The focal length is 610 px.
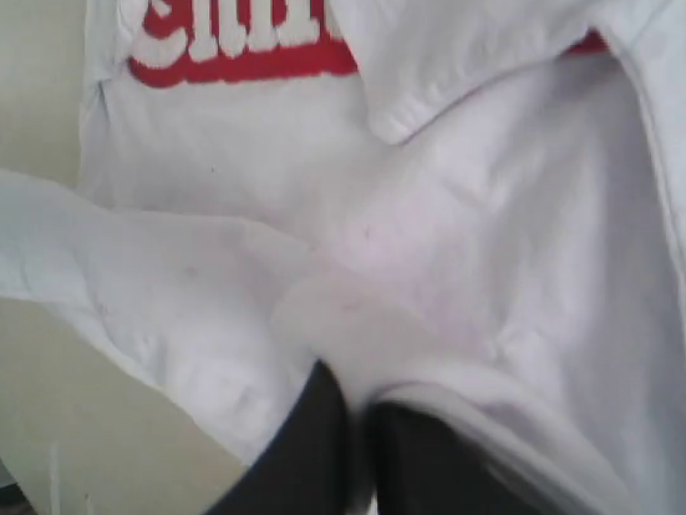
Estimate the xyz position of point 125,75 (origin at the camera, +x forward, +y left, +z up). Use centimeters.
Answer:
(38.2, 13.5, 11.3)

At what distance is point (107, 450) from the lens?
47.6 centimetres

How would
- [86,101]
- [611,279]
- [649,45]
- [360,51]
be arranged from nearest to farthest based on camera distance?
1. [649,45]
2. [611,279]
3. [360,51]
4. [86,101]

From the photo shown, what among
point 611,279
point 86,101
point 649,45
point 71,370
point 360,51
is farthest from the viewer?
point 71,370

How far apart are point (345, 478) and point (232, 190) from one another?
25.2cm

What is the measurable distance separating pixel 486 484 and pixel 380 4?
0.617ft

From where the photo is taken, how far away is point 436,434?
8.7 cm

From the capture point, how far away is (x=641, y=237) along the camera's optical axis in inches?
6.58

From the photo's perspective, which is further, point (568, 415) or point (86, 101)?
point (86, 101)

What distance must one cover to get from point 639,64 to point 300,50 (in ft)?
0.510

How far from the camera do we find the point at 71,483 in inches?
21.39

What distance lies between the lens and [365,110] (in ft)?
0.789

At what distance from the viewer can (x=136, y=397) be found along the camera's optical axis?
42.9cm

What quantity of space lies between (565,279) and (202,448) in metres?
0.257

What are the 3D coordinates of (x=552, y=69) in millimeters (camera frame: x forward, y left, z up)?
(176, -61, 55)

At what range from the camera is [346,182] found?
9.84 inches

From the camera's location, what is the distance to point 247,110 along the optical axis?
29.9 centimetres

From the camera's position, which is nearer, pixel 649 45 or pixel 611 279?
pixel 649 45

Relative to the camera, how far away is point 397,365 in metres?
0.109

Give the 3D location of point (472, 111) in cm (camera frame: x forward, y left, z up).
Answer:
(19.7, -4.2, 4.7)

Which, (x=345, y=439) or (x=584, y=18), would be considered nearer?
(x=345, y=439)

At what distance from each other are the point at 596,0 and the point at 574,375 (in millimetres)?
108
